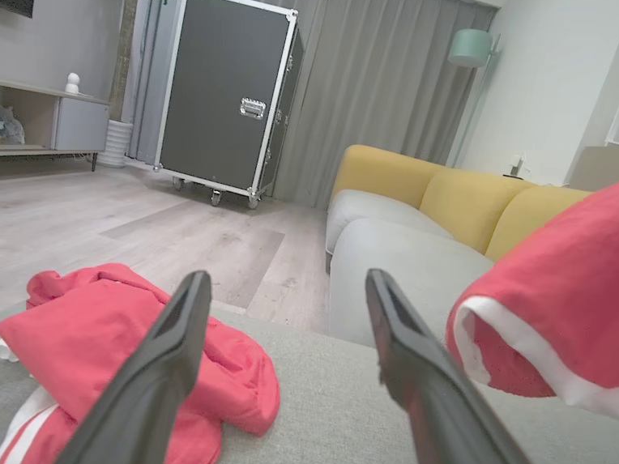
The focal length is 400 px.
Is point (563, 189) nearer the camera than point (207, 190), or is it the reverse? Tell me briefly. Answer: That would be point (563, 189).
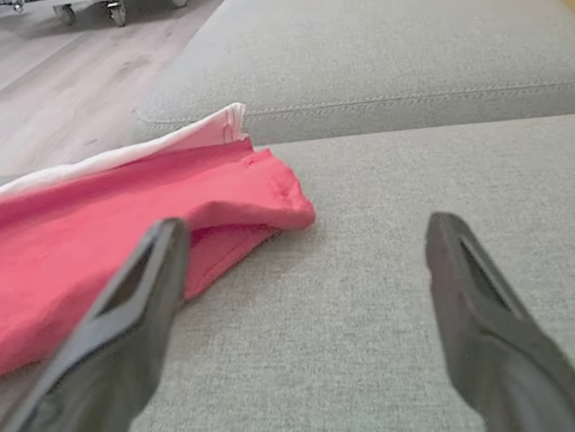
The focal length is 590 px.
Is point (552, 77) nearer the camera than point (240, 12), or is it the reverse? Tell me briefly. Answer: That would be point (552, 77).
